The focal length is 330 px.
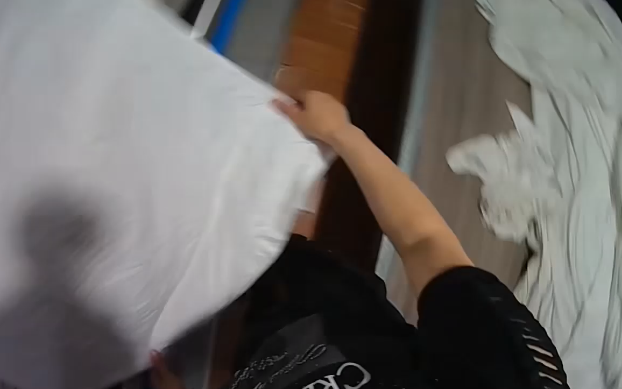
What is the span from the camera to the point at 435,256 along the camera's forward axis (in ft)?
1.145

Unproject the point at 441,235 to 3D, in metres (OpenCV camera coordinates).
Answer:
(0.150, 0.045, 0.357)

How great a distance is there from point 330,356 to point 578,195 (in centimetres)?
104.7

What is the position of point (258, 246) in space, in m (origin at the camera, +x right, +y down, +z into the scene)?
(-0.083, 0.082, 0.522)

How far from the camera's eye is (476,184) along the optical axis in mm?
870

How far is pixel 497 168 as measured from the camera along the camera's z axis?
2.842 feet

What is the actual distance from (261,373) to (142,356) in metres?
0.291

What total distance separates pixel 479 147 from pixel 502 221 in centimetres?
22.8

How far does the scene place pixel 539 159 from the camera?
2.910 feet

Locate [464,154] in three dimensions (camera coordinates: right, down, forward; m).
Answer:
(0.428, -0.121, 0.862)

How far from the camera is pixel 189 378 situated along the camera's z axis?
0.539m

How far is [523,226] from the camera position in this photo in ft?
2.911

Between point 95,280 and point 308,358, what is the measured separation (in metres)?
0.277

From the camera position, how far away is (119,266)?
1.236ft

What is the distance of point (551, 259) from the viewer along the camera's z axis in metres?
0.846

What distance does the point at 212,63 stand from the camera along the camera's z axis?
446 millimetres

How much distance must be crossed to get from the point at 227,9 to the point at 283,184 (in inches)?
15.76
